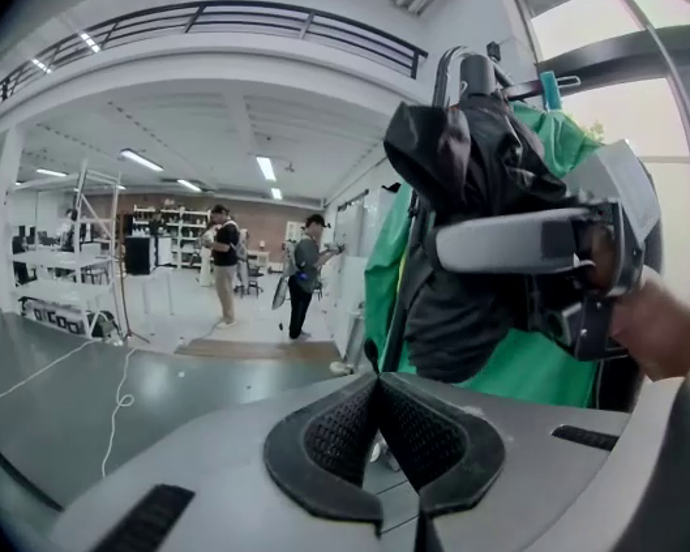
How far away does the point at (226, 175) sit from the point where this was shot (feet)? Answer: Around 13.8 feet.
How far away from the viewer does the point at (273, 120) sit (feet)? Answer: Around 7.3 feet.
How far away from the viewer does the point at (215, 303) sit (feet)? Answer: Around 12.0 feet.
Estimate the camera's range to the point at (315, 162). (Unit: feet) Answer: Around 11.2 feet.
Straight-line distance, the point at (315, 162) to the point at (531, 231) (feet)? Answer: Around 13.1 feet.
